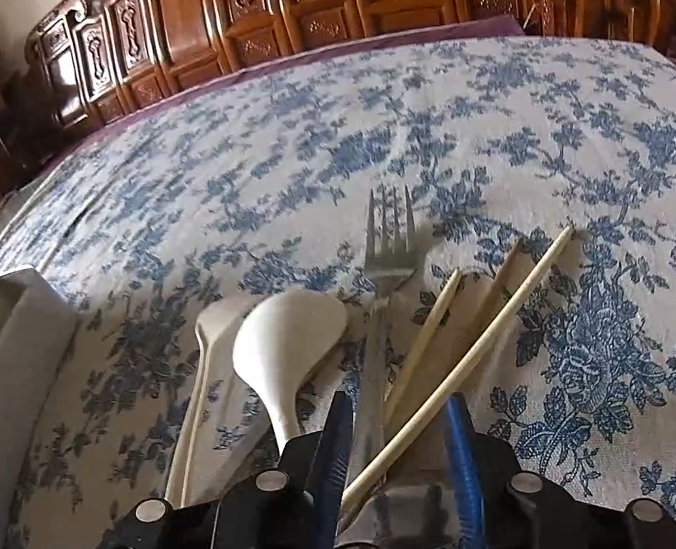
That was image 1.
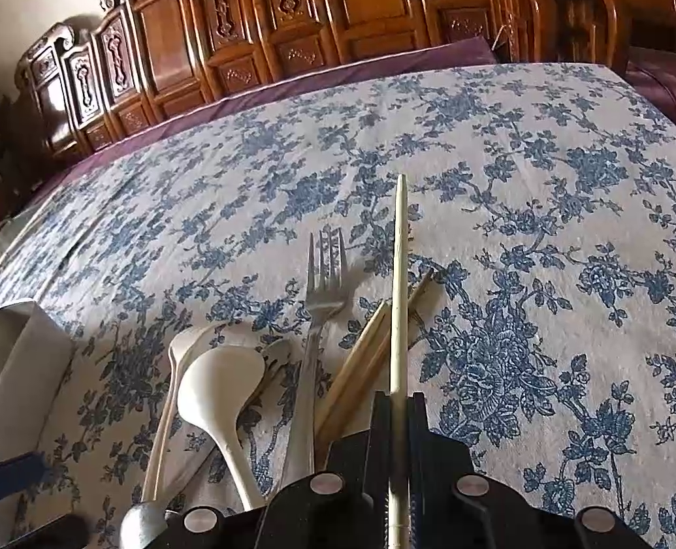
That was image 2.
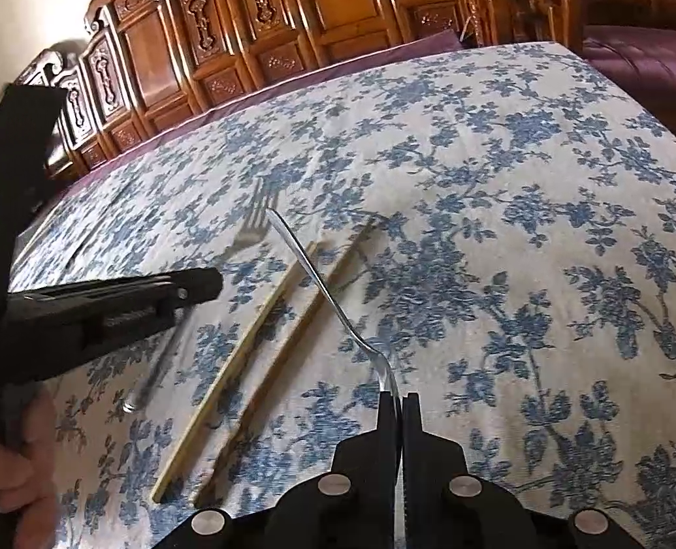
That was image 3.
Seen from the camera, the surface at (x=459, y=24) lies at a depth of 97.5 cm.
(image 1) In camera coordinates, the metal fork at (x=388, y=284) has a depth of 19.1 cm.
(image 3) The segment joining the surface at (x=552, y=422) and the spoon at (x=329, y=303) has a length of 13.9 cm.
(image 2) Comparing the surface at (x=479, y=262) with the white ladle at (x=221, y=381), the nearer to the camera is the white ladle at (x=221, y=381).
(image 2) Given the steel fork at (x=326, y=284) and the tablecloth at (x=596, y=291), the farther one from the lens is the steel fork.
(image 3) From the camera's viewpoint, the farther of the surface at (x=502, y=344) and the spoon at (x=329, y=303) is the spoon at (x=329, y=303).
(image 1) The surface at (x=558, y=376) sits 13.3 cm from the camera.
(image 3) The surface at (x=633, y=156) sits 23.4 cm from the camera.
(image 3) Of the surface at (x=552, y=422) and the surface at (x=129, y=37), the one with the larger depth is the surface at (x=129, y=37).
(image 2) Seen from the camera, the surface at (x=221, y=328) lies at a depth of 24.9 cm.
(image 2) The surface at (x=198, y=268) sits 30.6 cm from the camera.
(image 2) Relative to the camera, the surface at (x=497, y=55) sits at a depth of 82.0 cm.
